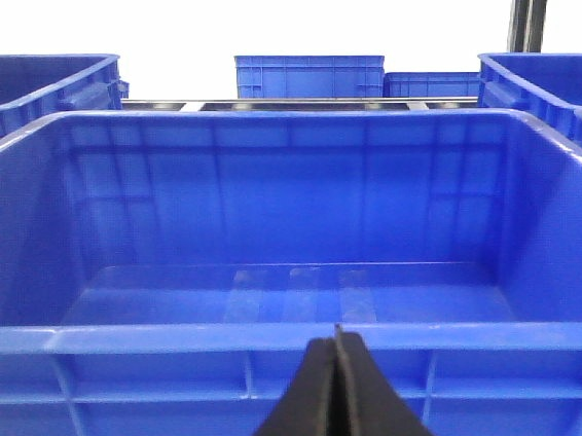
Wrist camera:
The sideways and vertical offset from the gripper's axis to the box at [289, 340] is 17 millimeters to the left and 29 millimeters down.
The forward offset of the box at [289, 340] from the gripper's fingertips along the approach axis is 60 millimeters.
